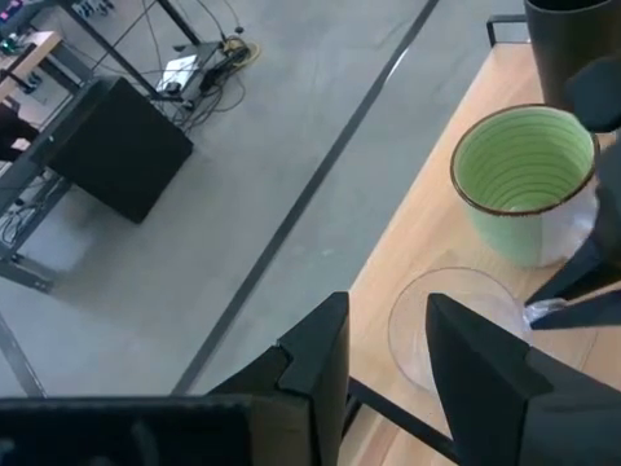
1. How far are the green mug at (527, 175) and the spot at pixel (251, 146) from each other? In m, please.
2.32
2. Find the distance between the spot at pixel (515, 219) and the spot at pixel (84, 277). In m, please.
2.74
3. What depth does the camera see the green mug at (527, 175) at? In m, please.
0.28
